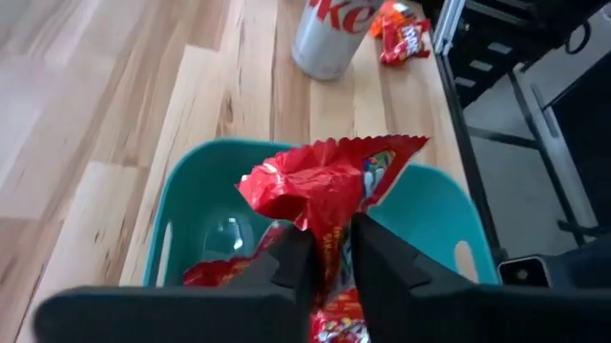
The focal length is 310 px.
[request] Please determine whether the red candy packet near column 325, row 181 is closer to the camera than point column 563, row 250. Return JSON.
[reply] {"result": true}
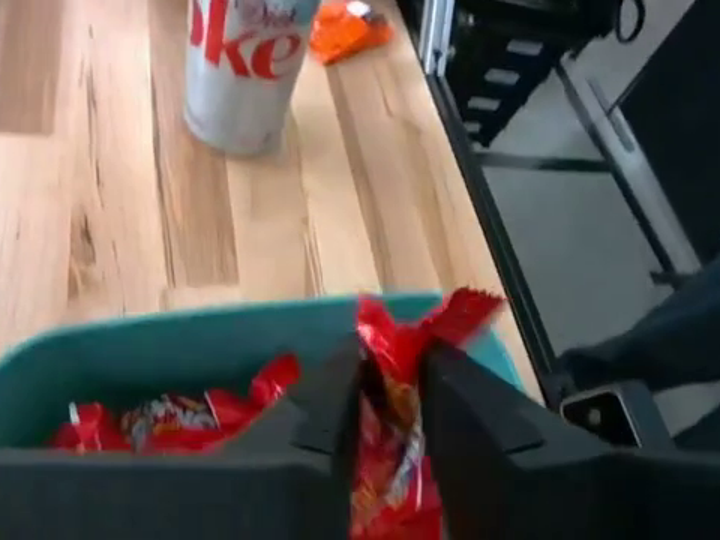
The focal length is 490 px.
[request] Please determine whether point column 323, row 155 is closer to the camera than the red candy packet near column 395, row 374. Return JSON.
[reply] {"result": false}
